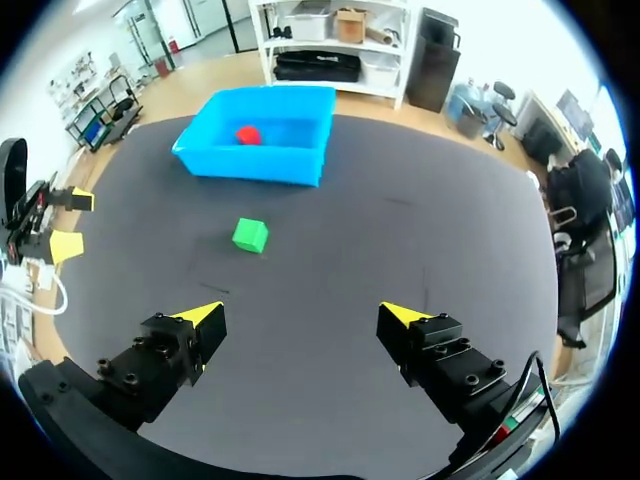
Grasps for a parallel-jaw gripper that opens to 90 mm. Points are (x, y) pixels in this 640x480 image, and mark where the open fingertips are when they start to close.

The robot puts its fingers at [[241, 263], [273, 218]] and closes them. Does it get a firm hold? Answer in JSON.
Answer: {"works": true}

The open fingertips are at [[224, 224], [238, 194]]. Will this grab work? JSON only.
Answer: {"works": false, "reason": "misses"}

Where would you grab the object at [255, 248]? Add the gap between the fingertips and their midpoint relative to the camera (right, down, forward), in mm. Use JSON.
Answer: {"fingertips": [[231, 234], [276, 243]], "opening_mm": 61, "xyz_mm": [-69, 7, 257]}

